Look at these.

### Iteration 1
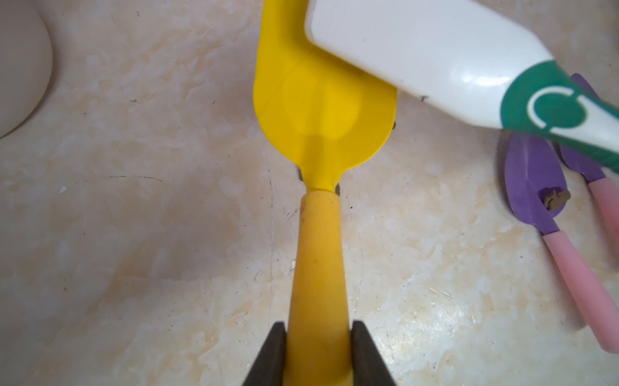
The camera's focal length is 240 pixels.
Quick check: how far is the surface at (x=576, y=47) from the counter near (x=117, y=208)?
54.9 centimeters

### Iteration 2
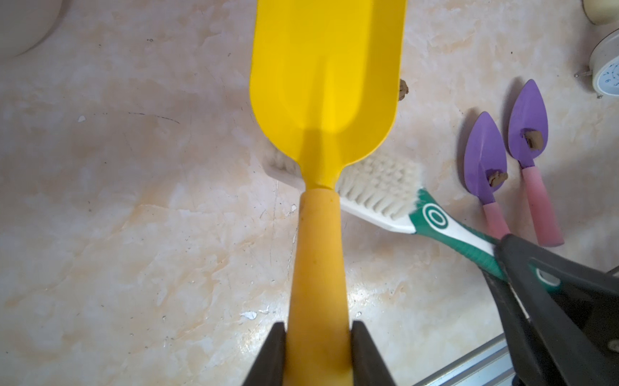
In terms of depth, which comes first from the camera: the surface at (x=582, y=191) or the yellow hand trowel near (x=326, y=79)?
the yellow hand trowel near (x=326, y=79)
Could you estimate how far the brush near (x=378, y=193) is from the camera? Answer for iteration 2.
13.1 centimeters
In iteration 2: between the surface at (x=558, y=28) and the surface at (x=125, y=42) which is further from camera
the surface at (x=558, y=28)
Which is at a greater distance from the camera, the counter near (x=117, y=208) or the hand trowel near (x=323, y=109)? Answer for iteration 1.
the counter
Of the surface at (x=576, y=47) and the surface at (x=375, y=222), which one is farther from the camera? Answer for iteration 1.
the surface at (x=576, y=47)
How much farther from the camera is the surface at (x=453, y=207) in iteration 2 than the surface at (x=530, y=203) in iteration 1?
6.9 centimeters
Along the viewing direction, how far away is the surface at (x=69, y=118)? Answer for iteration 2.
24.2 centimeters
